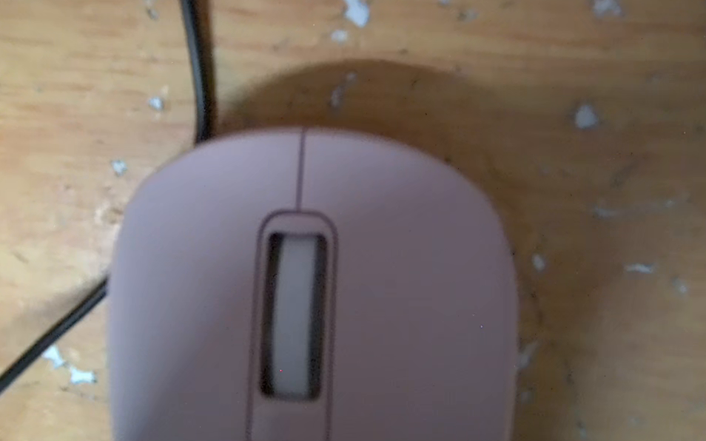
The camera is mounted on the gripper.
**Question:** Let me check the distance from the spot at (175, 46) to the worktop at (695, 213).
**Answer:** 0.087 m

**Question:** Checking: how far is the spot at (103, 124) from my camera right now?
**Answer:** 0.083 m

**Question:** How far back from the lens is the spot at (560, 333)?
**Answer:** 0.092 m

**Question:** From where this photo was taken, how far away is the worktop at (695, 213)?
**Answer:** 0.085 m

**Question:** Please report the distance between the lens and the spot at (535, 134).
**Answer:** 0.081 m

